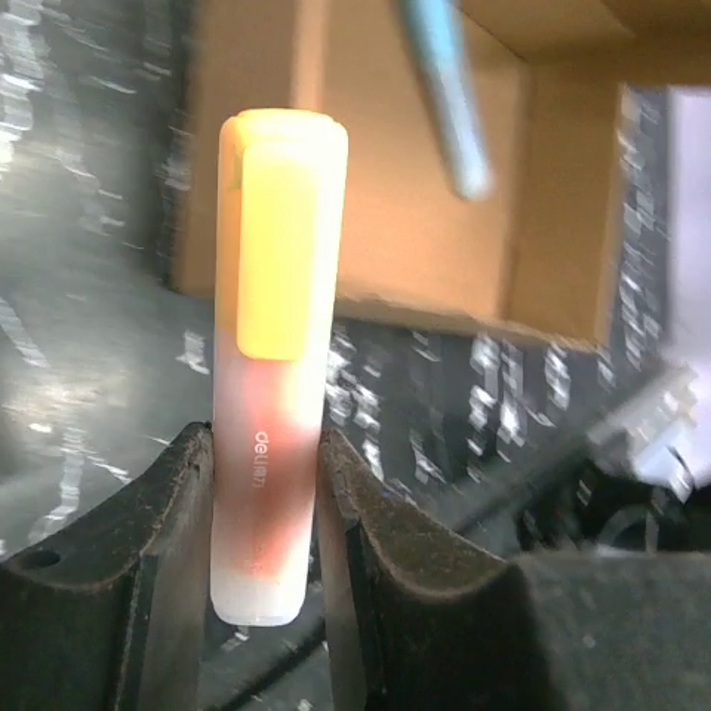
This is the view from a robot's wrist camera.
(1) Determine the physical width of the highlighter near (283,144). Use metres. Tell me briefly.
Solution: Side to side, the width of the highlighter near (283,144) is about 0.022 metres.
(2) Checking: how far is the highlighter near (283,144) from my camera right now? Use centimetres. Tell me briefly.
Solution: The distance from the camera to the highlighter near (283,144) is 11.0 centimetres.
